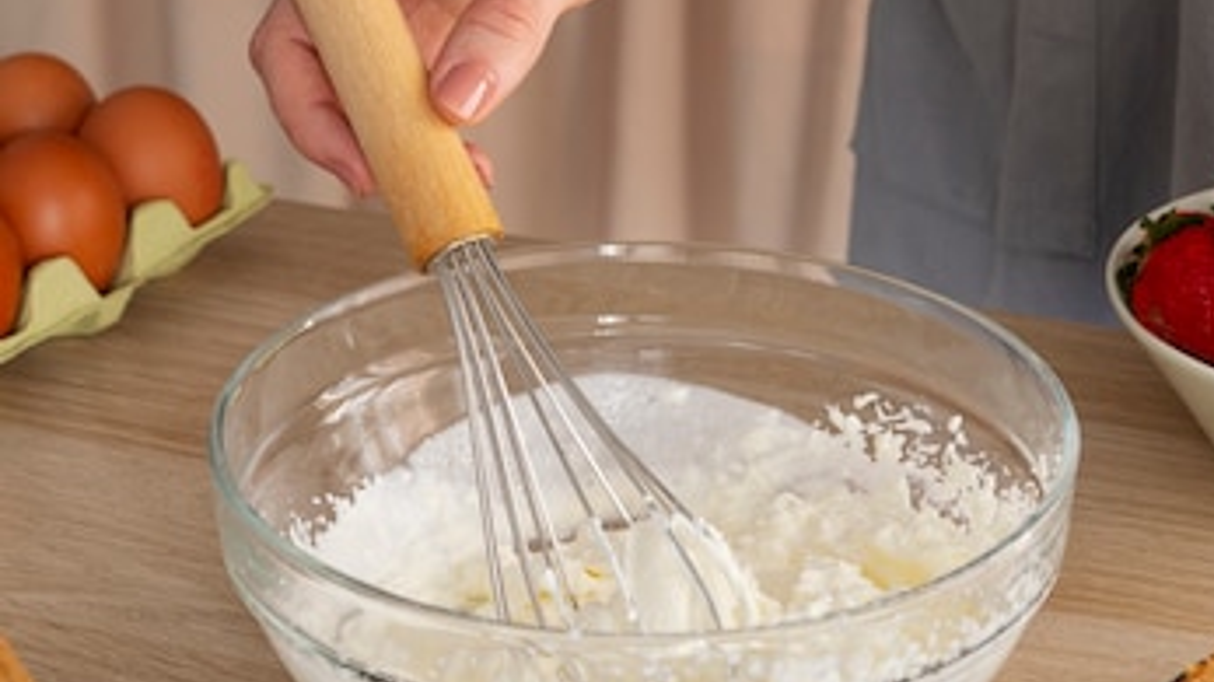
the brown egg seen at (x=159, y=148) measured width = 4.9 cm.
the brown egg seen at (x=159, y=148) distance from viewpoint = 128.5 cm.
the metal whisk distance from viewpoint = 104.9 cm.
